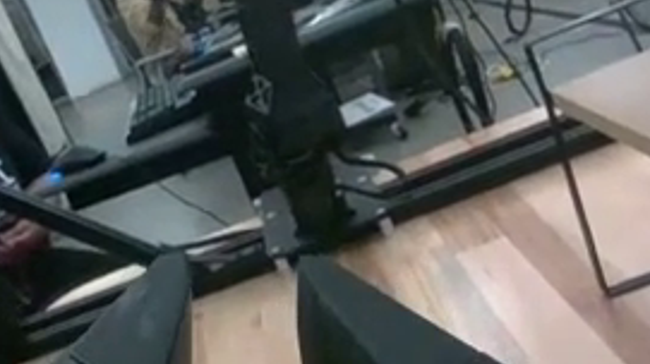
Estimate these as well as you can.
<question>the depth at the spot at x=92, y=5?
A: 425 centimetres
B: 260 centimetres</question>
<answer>A</answer>
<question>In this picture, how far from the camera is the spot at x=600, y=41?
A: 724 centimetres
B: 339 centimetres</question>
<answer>B</answer>
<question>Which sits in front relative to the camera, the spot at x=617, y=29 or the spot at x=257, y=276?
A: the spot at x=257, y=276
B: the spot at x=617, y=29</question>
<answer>A</answer>
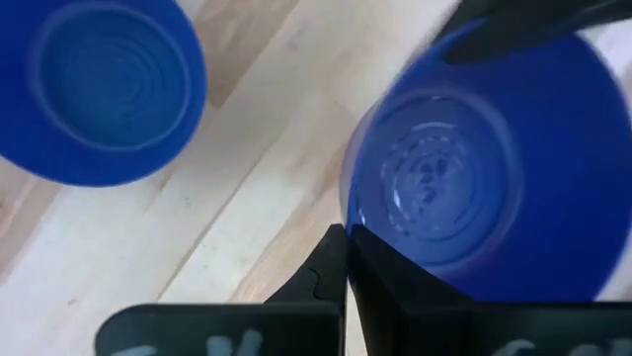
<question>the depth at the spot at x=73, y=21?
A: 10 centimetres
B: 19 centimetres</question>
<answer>B</answer>
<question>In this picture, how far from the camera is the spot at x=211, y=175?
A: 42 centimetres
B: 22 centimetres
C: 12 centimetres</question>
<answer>B</answer>
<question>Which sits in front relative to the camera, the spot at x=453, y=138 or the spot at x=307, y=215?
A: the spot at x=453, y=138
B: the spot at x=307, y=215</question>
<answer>A</answer>
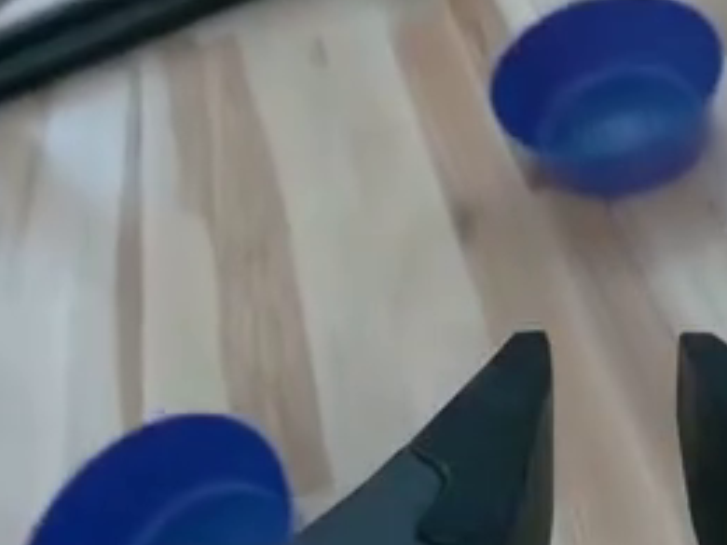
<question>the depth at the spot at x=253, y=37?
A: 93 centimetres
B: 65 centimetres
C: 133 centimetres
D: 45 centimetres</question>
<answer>B</answer>
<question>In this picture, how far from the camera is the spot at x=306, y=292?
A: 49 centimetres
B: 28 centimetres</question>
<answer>A</answer>
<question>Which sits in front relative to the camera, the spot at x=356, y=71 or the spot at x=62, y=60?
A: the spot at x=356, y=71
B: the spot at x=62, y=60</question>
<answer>A</answer>
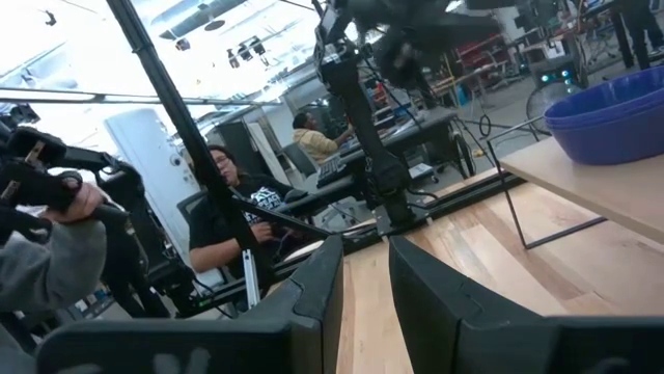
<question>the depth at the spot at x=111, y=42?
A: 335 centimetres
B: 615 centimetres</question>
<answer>A</answer>
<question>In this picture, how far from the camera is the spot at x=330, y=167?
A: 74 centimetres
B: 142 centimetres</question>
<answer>B</answer>
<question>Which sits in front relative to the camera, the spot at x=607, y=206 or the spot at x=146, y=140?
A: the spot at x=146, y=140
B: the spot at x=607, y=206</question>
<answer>B</answer>
